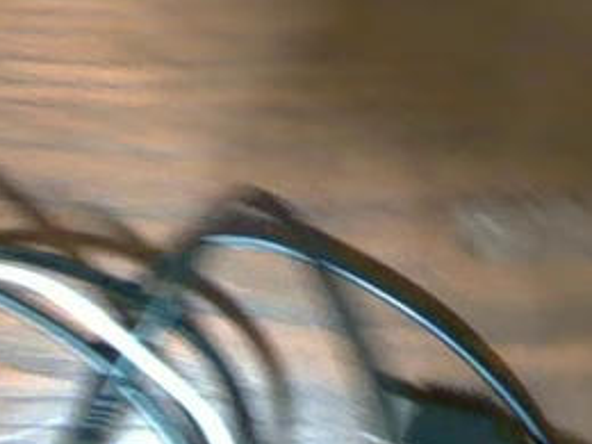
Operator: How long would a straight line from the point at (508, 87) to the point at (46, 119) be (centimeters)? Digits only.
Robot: 12.8
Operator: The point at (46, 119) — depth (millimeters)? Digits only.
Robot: 206
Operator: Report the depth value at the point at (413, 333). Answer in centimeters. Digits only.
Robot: 19.9
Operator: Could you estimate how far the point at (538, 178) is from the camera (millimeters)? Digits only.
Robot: 196
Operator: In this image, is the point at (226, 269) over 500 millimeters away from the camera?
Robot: No
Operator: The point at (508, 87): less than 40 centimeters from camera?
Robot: Yes
